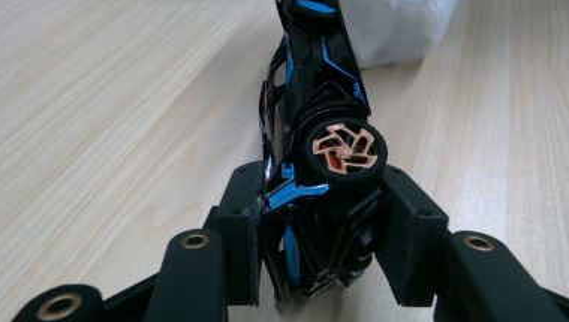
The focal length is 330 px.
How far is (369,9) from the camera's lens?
0.169 m

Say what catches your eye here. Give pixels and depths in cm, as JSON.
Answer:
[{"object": "white wipe", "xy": [396, 20], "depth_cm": 17.2}, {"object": "black toy car", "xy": [318, 137], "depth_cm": 7.7}, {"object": "copper-spoked wheel", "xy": [343, 150], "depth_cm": 7.4}]

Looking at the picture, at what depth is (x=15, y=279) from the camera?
5.53 inches

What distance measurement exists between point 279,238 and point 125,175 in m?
0.117

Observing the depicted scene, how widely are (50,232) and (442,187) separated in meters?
0.185

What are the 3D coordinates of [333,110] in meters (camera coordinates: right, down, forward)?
(0.013, -0.013, 0.085)

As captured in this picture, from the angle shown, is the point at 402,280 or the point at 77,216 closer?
the point at 402,280

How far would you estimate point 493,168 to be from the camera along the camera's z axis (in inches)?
5.99

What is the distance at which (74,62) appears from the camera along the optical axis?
0.240 metres

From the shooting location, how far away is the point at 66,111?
0.206 meters

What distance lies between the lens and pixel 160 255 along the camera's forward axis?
14.1cm

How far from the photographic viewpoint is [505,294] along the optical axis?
5.1cm

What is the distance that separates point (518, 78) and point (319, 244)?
0.179 metres

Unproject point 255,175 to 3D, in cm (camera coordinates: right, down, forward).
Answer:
(-0.8, 0.4, 9.0)

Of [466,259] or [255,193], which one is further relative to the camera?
[255,193]

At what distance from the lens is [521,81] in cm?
18.5

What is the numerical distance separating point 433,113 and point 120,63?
21.0cm
